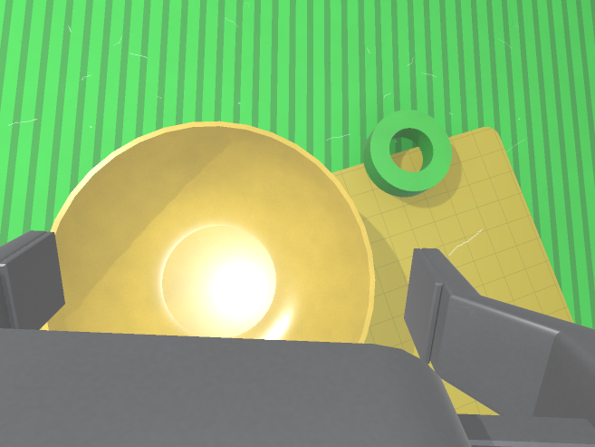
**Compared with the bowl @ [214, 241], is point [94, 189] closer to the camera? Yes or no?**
Yes.

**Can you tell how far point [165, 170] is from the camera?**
About 27.3 centimetres.

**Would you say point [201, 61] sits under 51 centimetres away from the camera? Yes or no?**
Yes.

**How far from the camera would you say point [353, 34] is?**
About 33.8 centimetres.

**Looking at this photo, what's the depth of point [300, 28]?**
About 33.4 centimetres.

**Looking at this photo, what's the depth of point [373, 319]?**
About 30.3 centimetres.

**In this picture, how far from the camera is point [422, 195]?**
About 32.1 centimetres.

